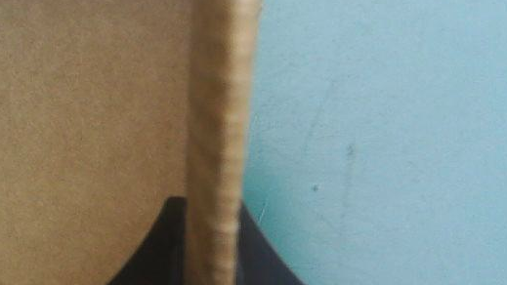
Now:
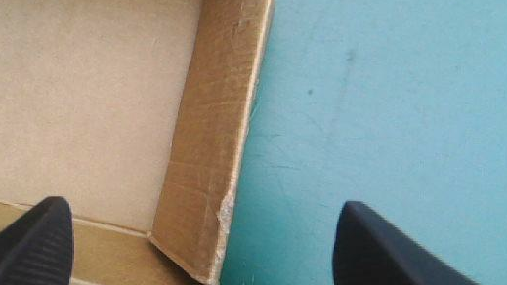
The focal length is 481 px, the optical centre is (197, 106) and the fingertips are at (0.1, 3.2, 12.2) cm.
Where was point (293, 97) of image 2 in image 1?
[300, 194]
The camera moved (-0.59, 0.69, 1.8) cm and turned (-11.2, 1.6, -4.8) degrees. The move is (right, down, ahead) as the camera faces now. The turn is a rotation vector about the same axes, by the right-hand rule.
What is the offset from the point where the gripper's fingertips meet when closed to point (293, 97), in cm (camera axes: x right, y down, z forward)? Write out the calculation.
Match in image 1: (300, 194)
Lens distortion: small, but the parallax is too slight for a reliable depth
Depth ≈ 33.1 cm
Right of the camera = (x - centre x) · depth / focal length = (293 - 197) · 33.1 / 481 = 6.6 cm
Down from the camera = (y - centre y) · depth / focal length = (97 - 106) · 33.1 / 481 = -0.6 cm
Offset = (right, down, depth) - fingertips = (6.6, -0.6, 33.1) - (0.1, 3.2, 12.2) = (6.5, -3.8, 20.9) cm
Between the fingers? no
